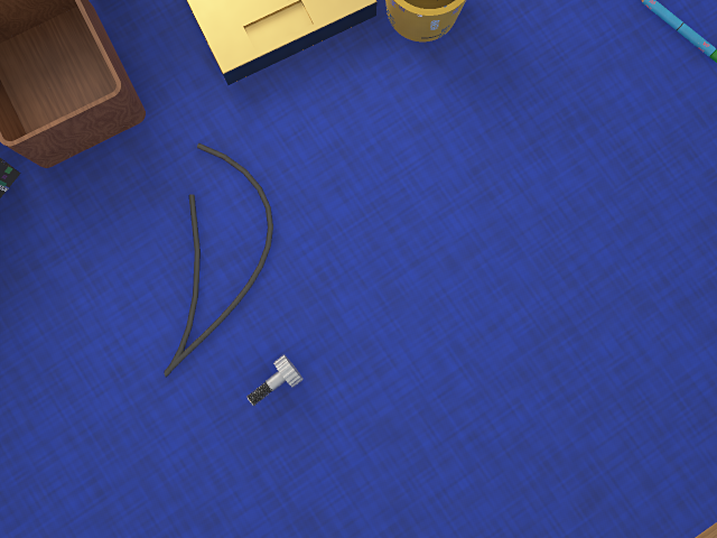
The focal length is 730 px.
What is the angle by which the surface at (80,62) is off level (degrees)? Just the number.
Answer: 0
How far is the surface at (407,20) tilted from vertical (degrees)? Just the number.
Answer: 5
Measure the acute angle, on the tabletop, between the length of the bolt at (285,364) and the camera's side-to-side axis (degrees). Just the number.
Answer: 38
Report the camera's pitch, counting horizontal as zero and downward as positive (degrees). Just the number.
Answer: 83
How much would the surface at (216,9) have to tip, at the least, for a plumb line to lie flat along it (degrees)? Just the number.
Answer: 90
